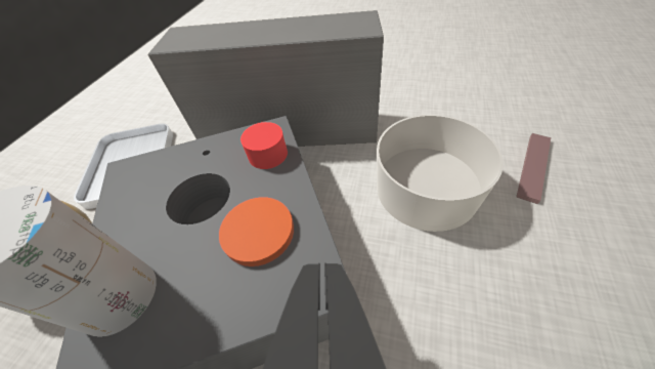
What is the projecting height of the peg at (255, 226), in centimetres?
0.6

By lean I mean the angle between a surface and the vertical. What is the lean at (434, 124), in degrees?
3

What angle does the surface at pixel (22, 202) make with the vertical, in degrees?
90

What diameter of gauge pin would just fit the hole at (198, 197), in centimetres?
4.1

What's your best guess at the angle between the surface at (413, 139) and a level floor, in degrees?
87

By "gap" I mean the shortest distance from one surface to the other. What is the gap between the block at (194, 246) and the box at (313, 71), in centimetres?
1.6

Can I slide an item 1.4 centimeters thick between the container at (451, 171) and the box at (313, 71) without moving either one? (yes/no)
yes

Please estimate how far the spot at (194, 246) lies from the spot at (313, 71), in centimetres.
15.0

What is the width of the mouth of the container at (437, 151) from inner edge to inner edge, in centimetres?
8.3

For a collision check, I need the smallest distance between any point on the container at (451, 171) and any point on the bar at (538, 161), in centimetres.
2.7

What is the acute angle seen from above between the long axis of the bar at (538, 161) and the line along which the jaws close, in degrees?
58

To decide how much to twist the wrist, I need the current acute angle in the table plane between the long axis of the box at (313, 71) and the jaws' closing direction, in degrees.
2

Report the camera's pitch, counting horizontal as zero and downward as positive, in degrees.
50

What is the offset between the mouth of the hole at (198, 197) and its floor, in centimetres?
2.8

